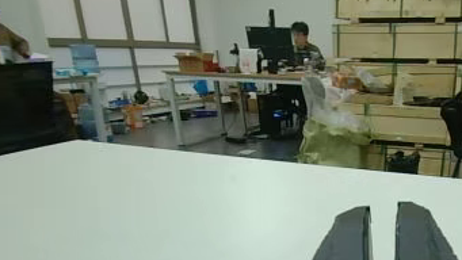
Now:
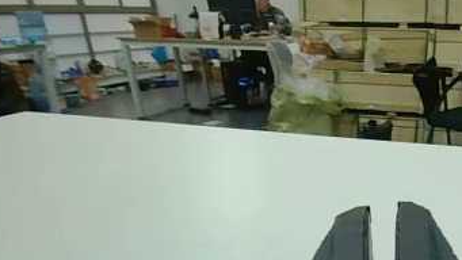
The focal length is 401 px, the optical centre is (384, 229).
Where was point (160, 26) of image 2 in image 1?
[203, 61]
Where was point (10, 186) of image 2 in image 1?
[54, 208]
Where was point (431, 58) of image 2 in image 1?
[459, 93]
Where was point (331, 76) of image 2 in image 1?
[361, 109]
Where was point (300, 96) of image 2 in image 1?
[330, 128]
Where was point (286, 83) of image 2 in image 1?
[318, 115]
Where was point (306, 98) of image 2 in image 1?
[337, 129]
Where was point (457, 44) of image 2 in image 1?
out of view
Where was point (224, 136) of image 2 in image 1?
[255, 164]
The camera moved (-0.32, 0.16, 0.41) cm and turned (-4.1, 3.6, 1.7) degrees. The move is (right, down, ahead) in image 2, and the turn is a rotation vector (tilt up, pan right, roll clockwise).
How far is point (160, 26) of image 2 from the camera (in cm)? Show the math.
In image 1: (203, 61)
Lens distortion: small
Without the rotation = (203, 61) rotated by (4.1, -3.6, -1.7) degrees = (159, 26)
Parallax in x = 159 − 160 = -1 px, too small to triangulate
Estimated depth ≈ 319.9 cm
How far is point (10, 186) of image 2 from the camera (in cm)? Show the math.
In image 1: (54, 208)
Lens distortion: too large to triangulate
Estimated depth ≈ 42.9 cm
